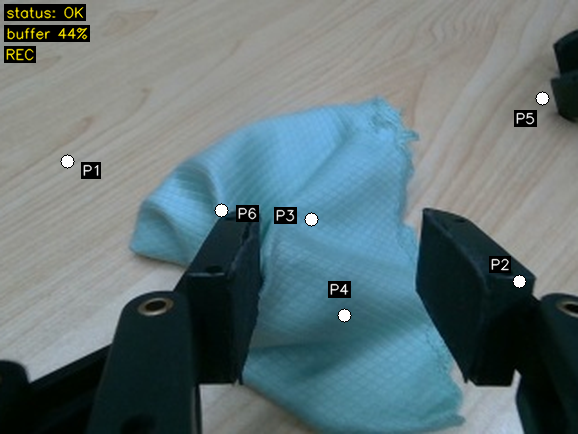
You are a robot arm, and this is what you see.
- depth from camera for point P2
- approx. 2.7 in
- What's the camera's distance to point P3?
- approx. 5.6 in
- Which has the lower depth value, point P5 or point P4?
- point P4
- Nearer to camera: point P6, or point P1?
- point P6
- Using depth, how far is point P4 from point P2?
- approx. 2.8 in
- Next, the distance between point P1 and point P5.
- approx. 9.9 in
